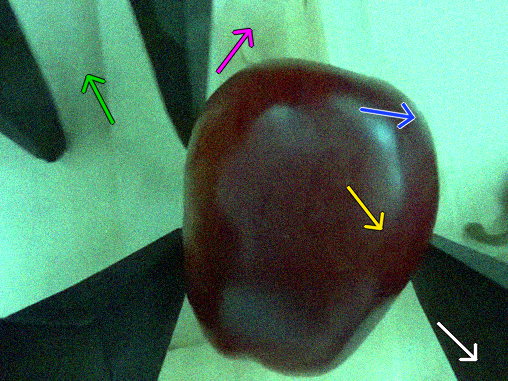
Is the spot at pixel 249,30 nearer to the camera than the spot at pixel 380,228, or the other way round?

spot at pixel 380,228

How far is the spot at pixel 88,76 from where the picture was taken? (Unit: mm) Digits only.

134

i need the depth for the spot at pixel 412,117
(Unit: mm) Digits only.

69

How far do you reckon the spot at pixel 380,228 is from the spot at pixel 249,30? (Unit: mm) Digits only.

102

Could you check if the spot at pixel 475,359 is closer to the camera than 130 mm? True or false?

True

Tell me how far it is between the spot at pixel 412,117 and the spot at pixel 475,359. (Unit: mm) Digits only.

61

